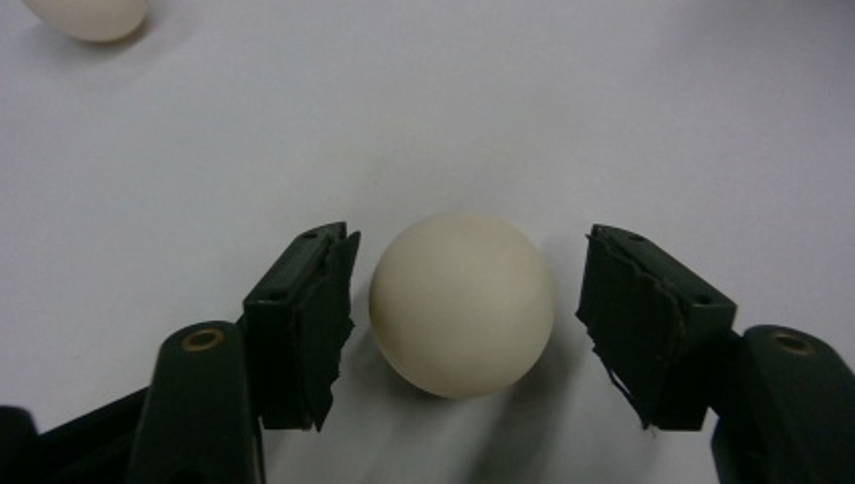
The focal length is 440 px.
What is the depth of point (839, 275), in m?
0.120
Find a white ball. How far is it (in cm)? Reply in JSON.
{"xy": [462, 305], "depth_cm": 7.8}
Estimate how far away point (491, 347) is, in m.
0.079
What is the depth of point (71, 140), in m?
0.144
